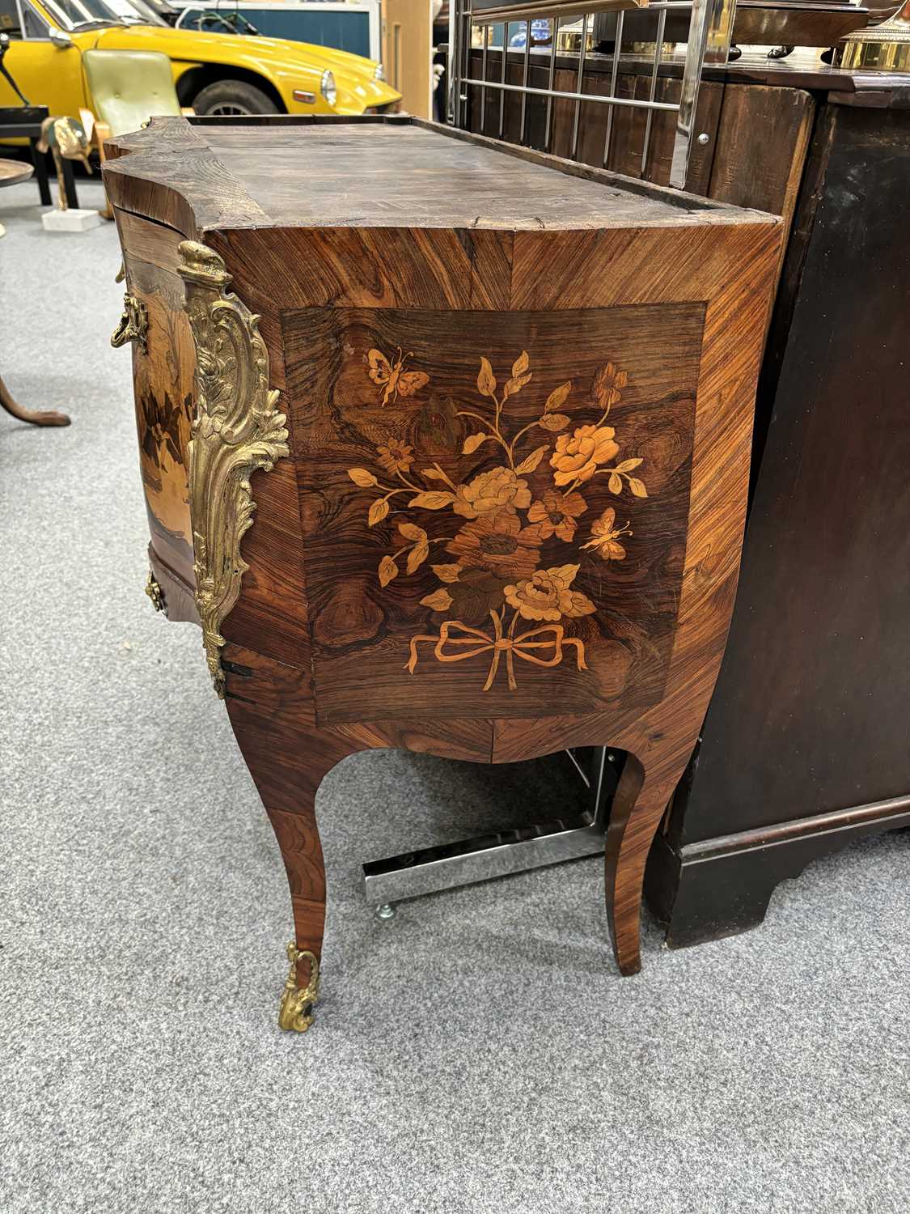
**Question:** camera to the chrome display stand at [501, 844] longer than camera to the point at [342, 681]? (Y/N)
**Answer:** Y

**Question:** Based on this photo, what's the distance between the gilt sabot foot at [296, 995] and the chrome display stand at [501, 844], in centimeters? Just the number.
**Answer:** 30.9

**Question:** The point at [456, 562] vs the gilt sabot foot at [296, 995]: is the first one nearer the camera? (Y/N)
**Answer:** Y

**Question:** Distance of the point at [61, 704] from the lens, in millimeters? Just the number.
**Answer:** 1860

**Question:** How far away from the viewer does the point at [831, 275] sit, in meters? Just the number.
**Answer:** 1.099

